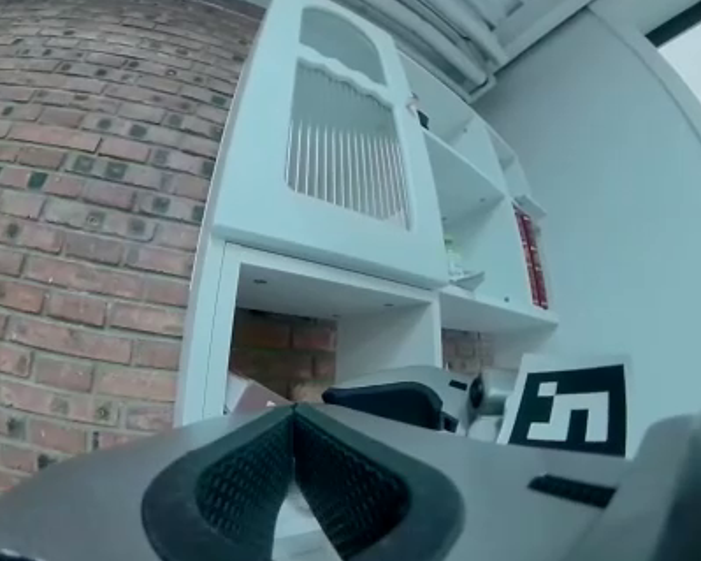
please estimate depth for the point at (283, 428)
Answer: It's about 0.093 m away.
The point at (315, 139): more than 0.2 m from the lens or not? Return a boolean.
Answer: true
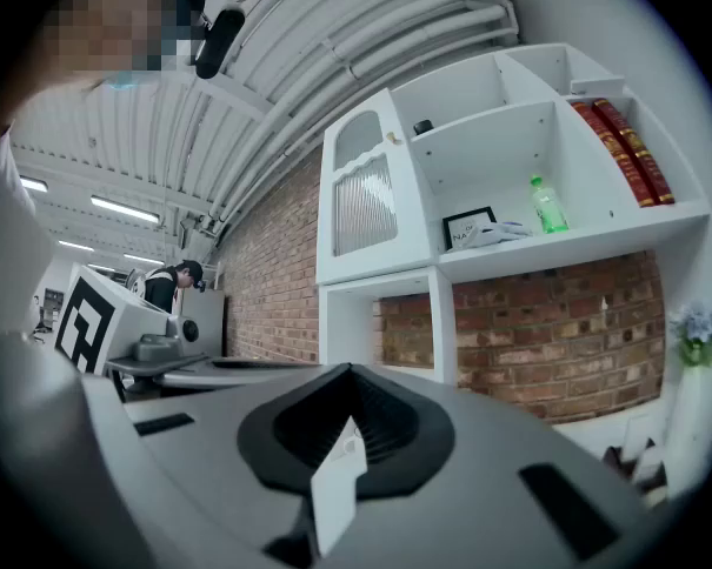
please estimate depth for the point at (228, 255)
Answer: It's about 2.361 m away.
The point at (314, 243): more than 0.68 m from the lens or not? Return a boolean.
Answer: true
